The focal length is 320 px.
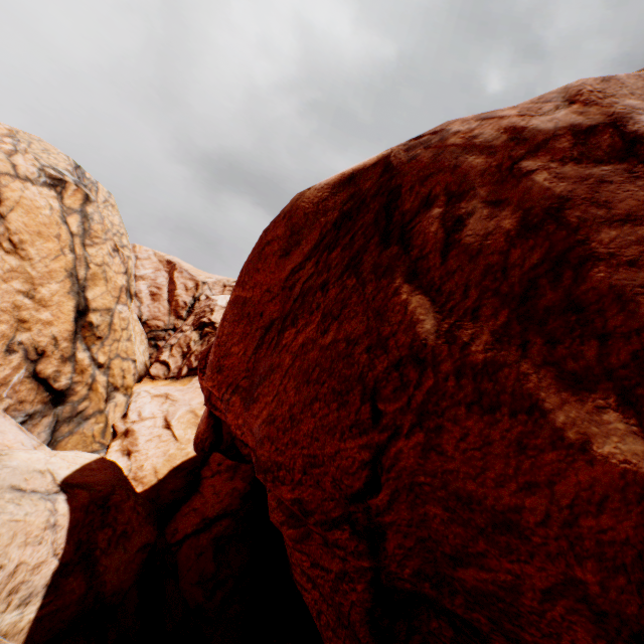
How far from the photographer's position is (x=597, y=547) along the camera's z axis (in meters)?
2.89

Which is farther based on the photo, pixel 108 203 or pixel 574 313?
pixel 108 203

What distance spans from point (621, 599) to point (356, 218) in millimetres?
5586

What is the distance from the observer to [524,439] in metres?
3.23

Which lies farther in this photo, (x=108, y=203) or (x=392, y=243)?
(x=108, y=203)

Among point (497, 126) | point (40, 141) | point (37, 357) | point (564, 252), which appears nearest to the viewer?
point (564, 252)

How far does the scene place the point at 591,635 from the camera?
9.69ft

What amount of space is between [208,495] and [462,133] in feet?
77.4

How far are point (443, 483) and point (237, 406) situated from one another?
4.63 meters

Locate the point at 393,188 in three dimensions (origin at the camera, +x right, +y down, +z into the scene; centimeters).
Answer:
(122, -226, 547)

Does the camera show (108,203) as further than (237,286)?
Yes

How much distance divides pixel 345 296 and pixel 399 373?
1563mm

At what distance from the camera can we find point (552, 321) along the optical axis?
3551mm

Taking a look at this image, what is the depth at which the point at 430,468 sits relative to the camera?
3990 millimetres

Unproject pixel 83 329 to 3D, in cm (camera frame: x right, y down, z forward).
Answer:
(-1503, 47, 2025)

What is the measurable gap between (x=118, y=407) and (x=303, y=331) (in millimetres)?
22999

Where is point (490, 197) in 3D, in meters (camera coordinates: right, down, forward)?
(2.36, -1.74, 4.50)

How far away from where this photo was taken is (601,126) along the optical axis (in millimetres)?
4223

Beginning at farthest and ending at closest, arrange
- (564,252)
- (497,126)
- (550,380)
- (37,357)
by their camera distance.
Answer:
(37,357)
(497,126)
(564,252)
(550,380)

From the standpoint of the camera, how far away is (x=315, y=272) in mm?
5785

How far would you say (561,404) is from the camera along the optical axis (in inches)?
124

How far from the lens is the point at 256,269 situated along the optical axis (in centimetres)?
653

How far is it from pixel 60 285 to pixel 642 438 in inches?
953
